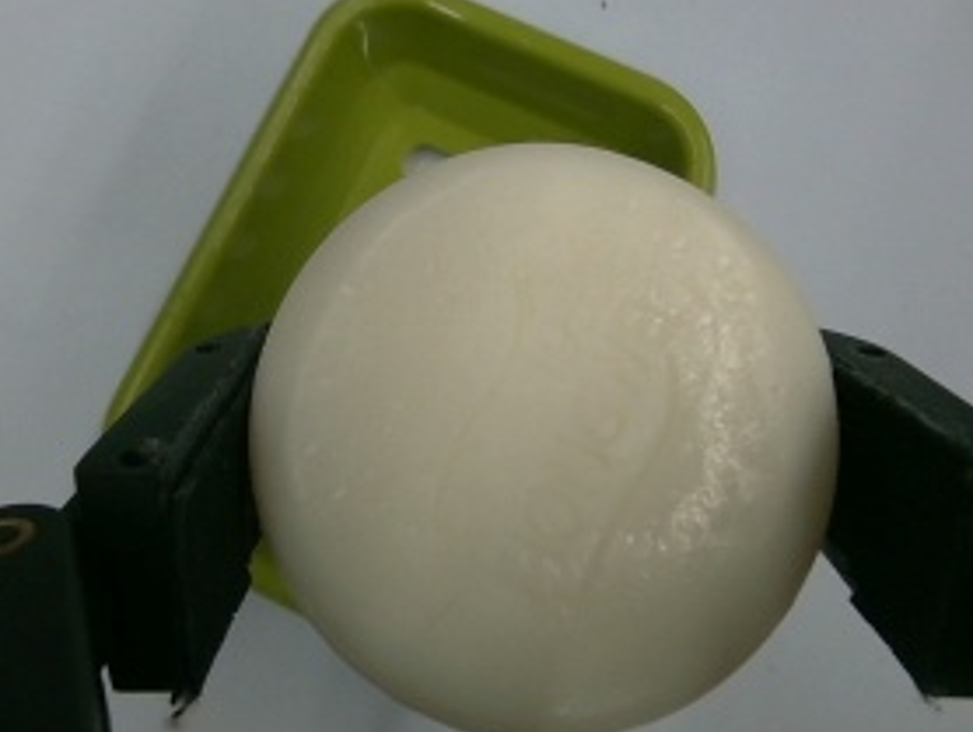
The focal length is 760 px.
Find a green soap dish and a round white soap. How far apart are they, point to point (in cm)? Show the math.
Green soap dish: pixel (428, 78), depth ≈ 18.6 cm
Round white soap: pixel (547, 422), depth ≈ 7.5 cm
Offset in the image plane ≈ 7.2 cm
Depth offset = 18.6 - 7.5 = 11.1 cm
Distance = √(offset in the image plane² + depth offset²) = √(7.2² + 11.1²) = 13.2 cm
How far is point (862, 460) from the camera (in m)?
0.081
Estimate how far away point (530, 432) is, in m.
0.075
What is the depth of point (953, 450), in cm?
6.9
